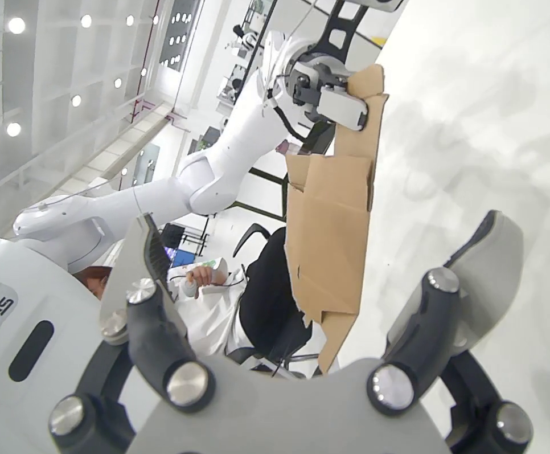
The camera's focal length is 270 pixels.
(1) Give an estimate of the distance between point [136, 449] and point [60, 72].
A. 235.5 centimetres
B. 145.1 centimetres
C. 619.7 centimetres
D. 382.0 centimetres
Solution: C. 619.7 centimetres
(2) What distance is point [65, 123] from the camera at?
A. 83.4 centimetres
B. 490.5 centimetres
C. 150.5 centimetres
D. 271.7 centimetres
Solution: B. 490.5 centimetres
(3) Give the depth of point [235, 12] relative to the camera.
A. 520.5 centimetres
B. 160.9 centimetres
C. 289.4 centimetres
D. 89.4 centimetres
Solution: A. 520.5 centimetres
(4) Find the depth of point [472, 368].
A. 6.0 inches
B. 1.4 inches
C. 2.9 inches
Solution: C. 2.9 inches
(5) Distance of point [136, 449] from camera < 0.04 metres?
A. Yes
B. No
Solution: B. No
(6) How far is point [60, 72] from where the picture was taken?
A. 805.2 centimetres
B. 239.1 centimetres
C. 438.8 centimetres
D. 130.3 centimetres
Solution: C. 438.8 centimetres
